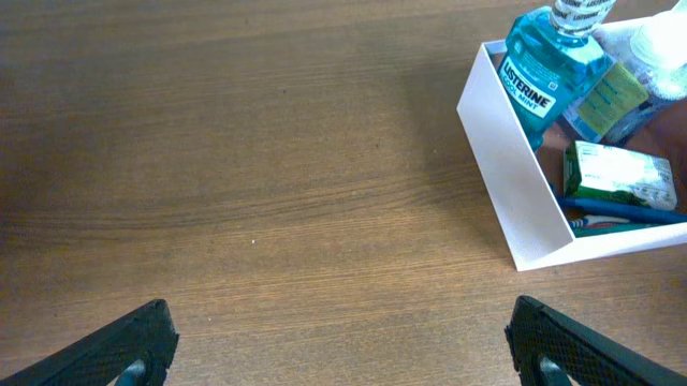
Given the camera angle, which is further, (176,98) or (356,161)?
(176,98)

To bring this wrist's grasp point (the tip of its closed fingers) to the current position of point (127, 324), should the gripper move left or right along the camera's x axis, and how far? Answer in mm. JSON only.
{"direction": "left", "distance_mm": 47}

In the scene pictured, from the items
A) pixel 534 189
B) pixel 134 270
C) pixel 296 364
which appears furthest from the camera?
pixel 134 270

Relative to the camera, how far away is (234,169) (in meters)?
0.37

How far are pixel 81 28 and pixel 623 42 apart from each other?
0.64 metres

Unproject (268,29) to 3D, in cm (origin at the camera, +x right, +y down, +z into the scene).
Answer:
(-10.1, -22.1, 46.5)

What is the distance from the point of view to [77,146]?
1.299 ft

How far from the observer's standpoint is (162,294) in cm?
32.0

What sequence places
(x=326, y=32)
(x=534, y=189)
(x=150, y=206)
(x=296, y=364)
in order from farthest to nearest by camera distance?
(x=326, y=32)
(x=150, y=206)
(x=296, y=364)
(x=534, y=189)

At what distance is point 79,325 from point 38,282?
6.6 centimetres

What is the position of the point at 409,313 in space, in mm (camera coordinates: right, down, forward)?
(57, 105, 305)

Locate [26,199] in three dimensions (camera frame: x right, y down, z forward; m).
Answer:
(-0.339, 0.007, 0.368)

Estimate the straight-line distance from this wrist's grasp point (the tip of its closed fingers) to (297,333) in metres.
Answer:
0.23

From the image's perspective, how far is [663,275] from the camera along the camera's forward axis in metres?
0.31

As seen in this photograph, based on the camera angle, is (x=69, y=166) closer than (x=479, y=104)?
No

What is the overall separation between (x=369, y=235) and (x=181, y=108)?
27.0cm

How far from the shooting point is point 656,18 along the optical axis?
0.877ft

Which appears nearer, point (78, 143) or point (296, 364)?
point (296, 364)

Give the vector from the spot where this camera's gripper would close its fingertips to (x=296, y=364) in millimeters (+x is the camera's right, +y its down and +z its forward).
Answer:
(-39, 109, 196)

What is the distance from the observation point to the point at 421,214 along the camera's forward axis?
1.125 feet

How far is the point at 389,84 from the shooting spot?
41.6cm

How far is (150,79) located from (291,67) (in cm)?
17.8

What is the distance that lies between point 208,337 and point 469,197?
0.907ft

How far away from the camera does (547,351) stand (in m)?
0.08

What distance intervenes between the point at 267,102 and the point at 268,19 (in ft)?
0.47

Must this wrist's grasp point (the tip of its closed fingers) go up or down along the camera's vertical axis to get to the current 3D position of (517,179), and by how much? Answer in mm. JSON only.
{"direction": "up", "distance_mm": 45}

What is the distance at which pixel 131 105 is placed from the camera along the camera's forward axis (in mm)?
418
